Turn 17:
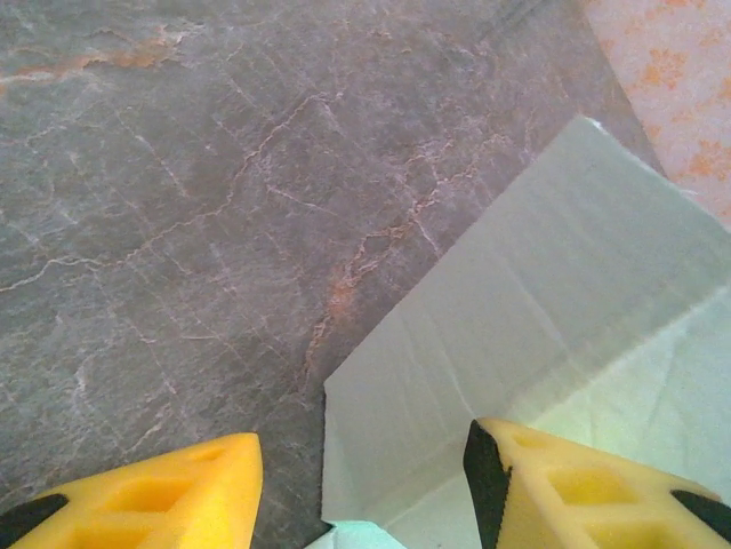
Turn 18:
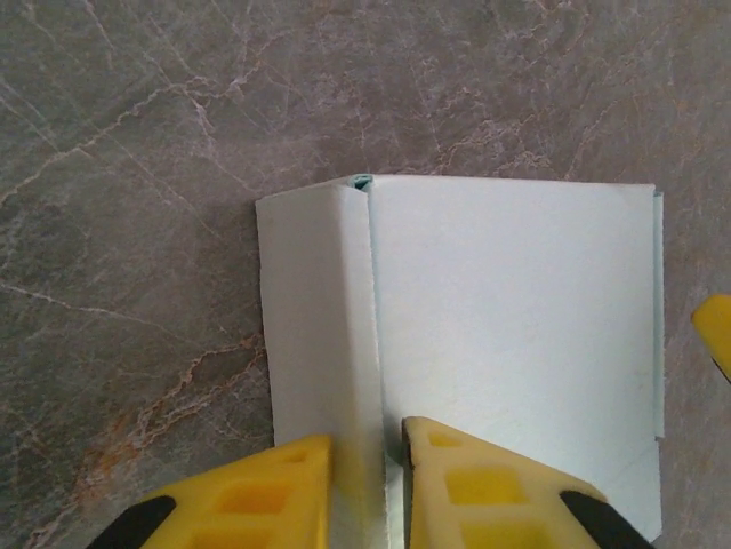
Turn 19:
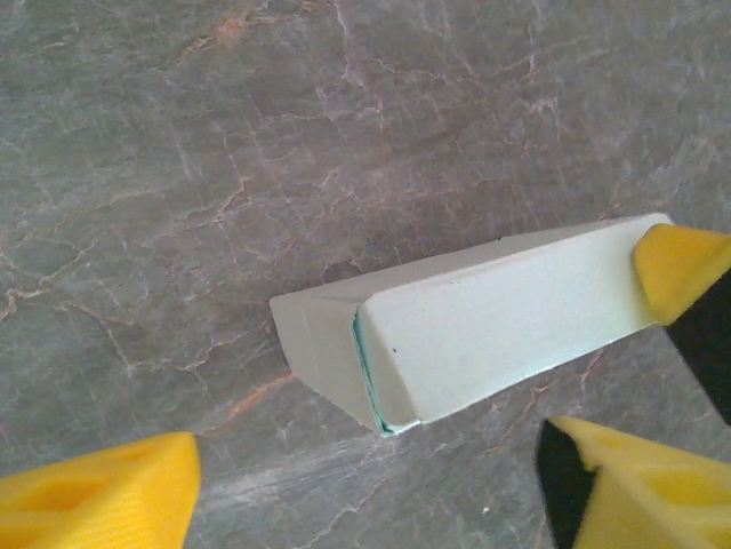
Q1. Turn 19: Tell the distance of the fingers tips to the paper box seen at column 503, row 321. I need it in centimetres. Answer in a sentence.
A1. The separation between the fingertips and the paper box seen at column 503, row 321 measures 7.5 centimetres.

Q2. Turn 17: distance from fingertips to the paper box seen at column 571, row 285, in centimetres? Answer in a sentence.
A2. The Euclidean distance from the gripper fingertips to the paper box seen at column 571, row 285 is 5.2 centimetres.

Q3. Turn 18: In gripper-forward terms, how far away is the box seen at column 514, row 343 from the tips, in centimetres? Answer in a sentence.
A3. Ignoring sideways offset, the box seen at column 514, row 343 is ahead of the fingertips along the approach axis by 3.1 centimetres.

